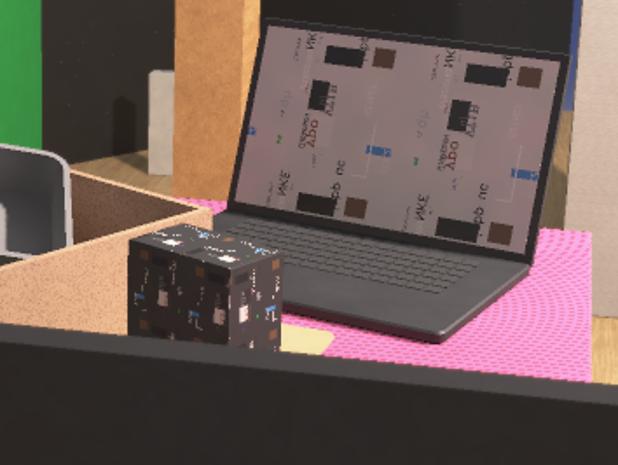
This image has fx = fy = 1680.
### does the surface at (x=411, y=182) exceed 2.6 ft in distance from the camera
Reply YES or NO.
YES.

### Need to know if the surface at (x=514, y=301) is further from the camera than the surface at (x=131, y=284). Reply YES or NO.
YES.

### Figure out whether the surface at (x=377, y=51) or the surface at (x=271, y=329) is nearer the camera. Reply in plain English.
The surface at (x=271, y=329) is closest.

### From where this photo was taken, how far away is the laptop at (x=395, y=172)? Reply in plain English.
The depth is 5.8 ft.

### What's the camera's distance to the surface at (x=556, y=252)? Reply in plain English.
Somewhere near 5.8 ft.

### What's the distance between the surface at (x=131, y=284) and the laptop at (x=395, y=172)? Reply in plain English.
It's about 1.9 ft.

### How far off is the surface at (x=388, y=161) from whoever took this picture? Reply in plain English.
5.8 ft or so.

